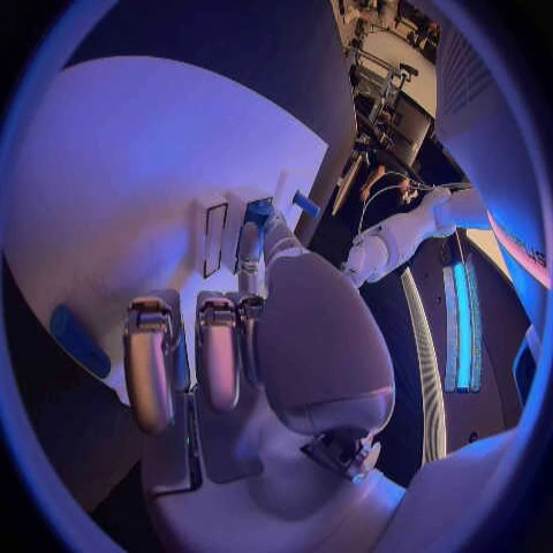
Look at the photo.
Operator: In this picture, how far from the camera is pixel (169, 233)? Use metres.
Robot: Roughly 0.09 m from the viewpoint.
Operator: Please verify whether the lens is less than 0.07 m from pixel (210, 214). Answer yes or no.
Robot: no
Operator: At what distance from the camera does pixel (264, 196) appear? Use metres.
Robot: Its depth is about 0.14 m.
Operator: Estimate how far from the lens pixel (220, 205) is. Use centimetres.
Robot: About 10 cm from the camera.
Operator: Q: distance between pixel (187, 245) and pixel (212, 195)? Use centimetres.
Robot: About 4 cm, straight-line.
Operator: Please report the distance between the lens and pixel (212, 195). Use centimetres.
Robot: I'd estimate 10 cm.
